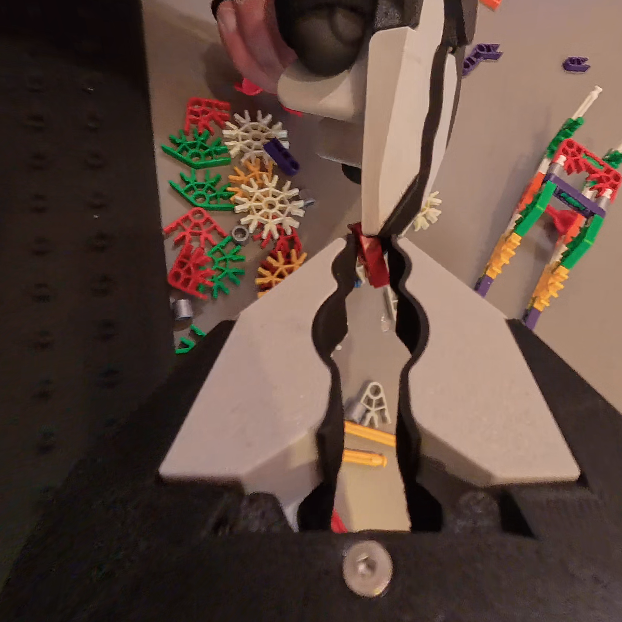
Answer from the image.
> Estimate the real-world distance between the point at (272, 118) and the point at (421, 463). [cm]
Approximately 24 cm
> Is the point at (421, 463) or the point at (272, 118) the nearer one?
The point at (421, 463)
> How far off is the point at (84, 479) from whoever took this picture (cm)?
Approximately 7 cm
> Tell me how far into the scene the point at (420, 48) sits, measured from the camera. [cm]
Approximately 13 cm
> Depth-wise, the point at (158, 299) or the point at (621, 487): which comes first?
The point at (621, 487)
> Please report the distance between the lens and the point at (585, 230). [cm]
Approximately 23 cm
